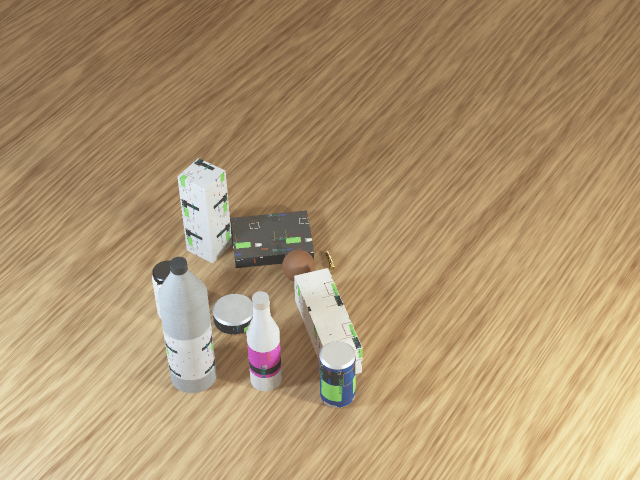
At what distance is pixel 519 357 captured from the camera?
2310mm

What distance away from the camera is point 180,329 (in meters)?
2.127

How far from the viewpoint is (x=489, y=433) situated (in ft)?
7.169

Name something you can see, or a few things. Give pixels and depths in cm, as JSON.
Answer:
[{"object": "can", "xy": [337, 374], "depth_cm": 215.5}, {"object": "bottle", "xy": [263, 346], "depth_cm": 216.6}]

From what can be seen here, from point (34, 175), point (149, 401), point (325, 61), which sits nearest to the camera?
point (149, 401)

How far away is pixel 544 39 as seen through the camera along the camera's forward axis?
3.043m

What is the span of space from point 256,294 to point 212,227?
35.2cm

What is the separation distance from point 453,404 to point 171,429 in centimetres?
52.6

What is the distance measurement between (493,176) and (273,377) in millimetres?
763

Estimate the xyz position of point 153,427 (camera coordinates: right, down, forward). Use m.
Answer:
(-0.307, 0.346, 2.203)

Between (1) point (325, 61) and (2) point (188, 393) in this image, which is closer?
(2) point (188, 393)

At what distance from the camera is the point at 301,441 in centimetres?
217.7

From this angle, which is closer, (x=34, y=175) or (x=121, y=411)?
(x=121, y=411)

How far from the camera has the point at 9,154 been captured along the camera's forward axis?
2751mm

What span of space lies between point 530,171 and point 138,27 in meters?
1.105

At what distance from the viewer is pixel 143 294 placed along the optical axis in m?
2.438

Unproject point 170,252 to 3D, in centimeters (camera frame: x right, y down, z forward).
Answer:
(-31.6, 2.6, 252.2)

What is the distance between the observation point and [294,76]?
294.6 centimetres
